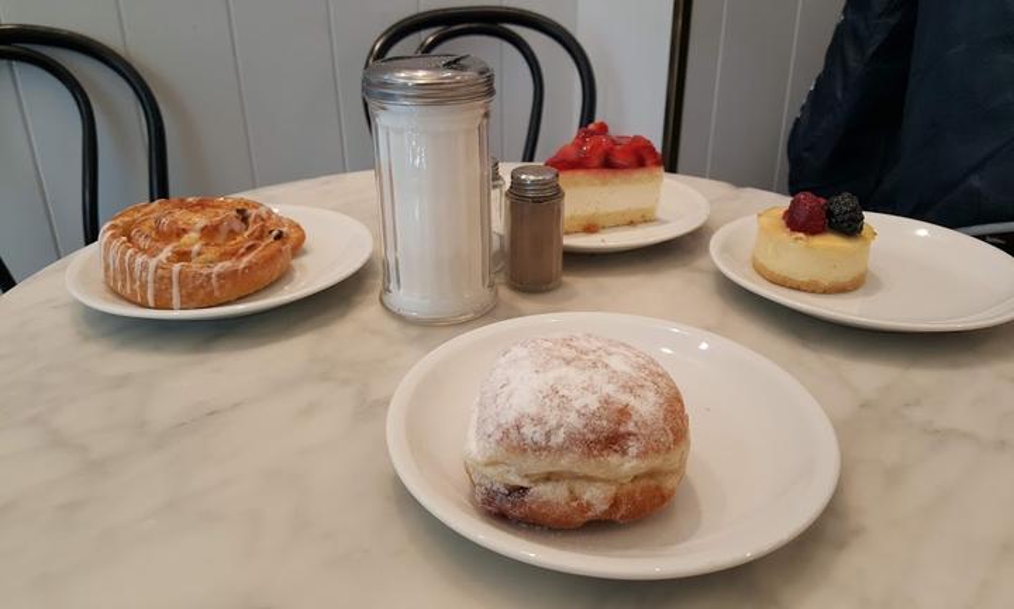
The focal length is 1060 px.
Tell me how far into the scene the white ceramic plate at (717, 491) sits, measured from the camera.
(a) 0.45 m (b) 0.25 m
a
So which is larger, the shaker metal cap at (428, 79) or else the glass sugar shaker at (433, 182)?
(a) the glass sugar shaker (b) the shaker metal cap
a
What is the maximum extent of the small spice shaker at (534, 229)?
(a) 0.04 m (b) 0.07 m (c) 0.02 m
b
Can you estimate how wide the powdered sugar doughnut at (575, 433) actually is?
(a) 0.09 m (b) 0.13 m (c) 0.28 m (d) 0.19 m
a
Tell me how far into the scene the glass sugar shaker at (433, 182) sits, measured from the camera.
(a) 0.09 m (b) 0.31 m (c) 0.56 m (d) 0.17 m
c
